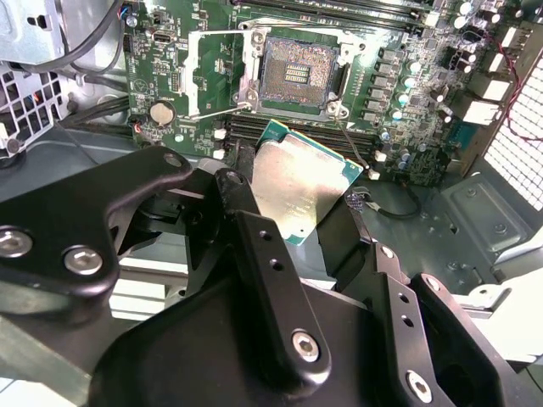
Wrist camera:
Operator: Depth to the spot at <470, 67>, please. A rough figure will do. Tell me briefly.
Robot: 265 millimeters or so.
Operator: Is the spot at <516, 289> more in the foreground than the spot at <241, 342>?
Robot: no
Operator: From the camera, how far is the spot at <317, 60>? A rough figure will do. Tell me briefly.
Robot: About 271 millimeters from the camera.
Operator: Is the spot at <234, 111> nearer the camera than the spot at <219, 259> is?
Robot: no
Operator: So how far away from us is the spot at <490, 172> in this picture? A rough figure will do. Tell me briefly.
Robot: 269 millimeters from the camera.
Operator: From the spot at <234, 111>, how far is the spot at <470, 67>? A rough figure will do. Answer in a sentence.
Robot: It comes to 197 millimeters.
